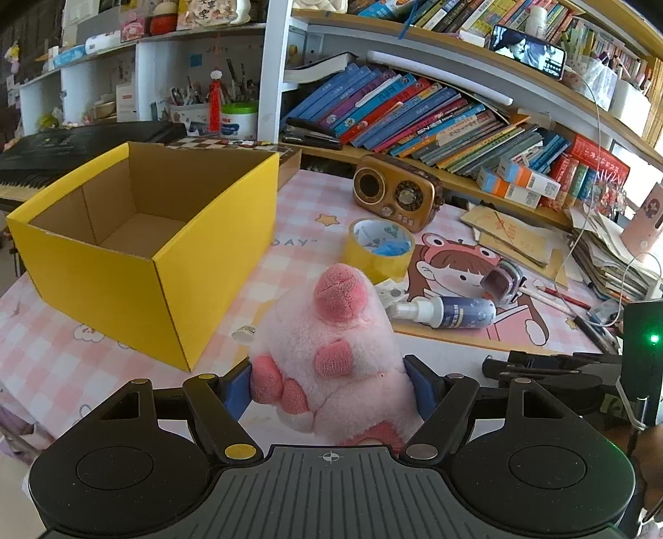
For this photo, is the spot at pixel (432, 439) or the spot at pixel (421, 178) closer to the camera? Tell me briefly.
The spot at pixel (432, 439), it seems.
dist the spot at pixel (476, 188) to the spot at pixel (157, 215)? Tell me briefly.
Looks like 59.9 centimetres.
Need depth of the spot at pixel (476, 188) from the camera. Tell me briefly.
Around 57.9 centimetres.
Who's farther from the camera here, the spot at pixel (406, 318) or the spot at pixel (157, 215)? Tell me briefly.
The spot at pixel (157, 215) is farther.
So how far away from us is the spot at pixel (133, 194) in this picture? Tell me briefly.
37.6 centimetres.
